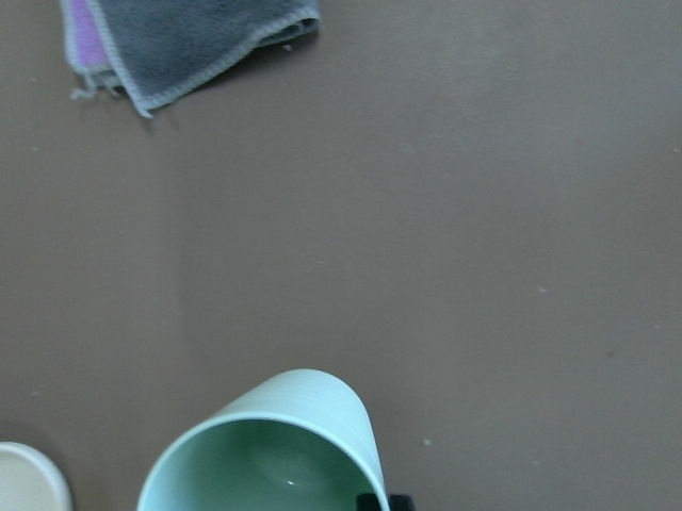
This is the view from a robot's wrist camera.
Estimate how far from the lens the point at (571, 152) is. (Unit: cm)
23.9 centimetres.
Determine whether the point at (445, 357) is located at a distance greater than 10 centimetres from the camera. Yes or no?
Yes.
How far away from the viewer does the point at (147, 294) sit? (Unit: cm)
25.8 centimetres.
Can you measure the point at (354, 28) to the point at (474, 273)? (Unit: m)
0.138 metres.
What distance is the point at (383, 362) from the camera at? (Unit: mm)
246 millimetres.
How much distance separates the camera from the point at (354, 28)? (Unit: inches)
9.9 inches.
